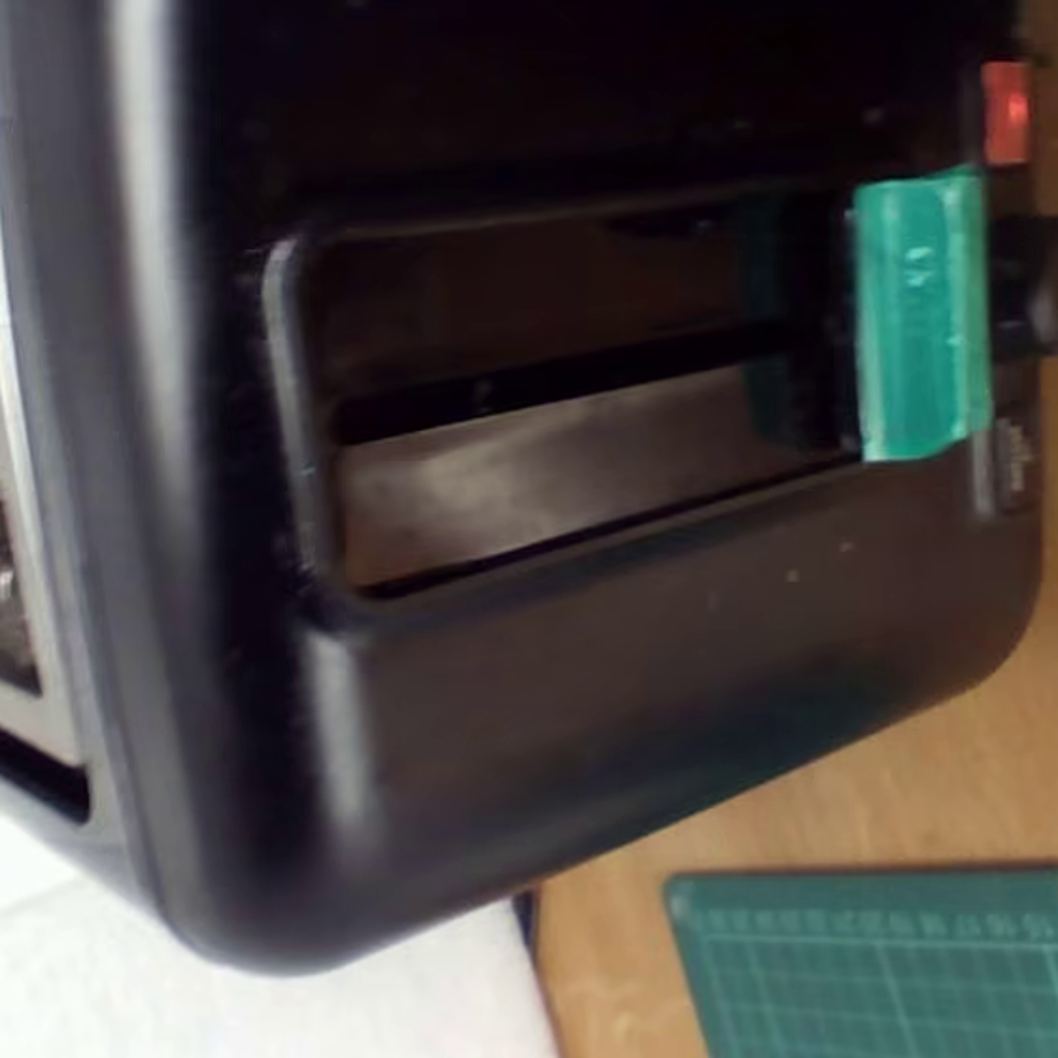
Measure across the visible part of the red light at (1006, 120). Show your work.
True size: about 2.5 cm
Edges: (1006, 61), (1006, 165)
Size in pixels = 165 - 61 = 104 px
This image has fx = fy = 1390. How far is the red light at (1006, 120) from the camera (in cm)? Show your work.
Distance = focal length * true size / size in pixels = 1390 * 2.5 / 104 = 33.4 cm
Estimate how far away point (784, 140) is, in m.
0.299
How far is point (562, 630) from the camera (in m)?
0.272
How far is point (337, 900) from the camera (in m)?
0.264
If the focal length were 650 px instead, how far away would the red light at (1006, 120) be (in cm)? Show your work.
Distance = focal length * true size / size in pixels = 650 * 2.5 / 104 = 15.6 cm
